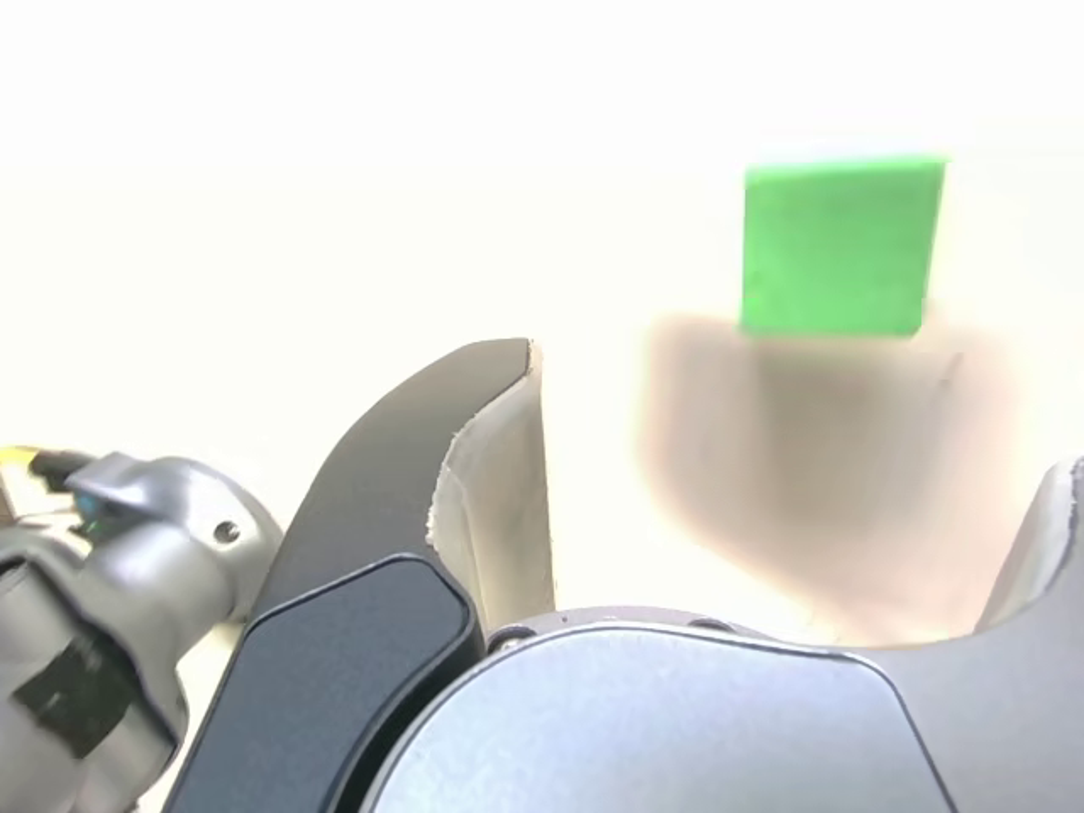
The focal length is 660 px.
Before I do anything, I need to know how wide the green cube is.

3.9 centimeters

depth of the green cube

14.7 centimeters

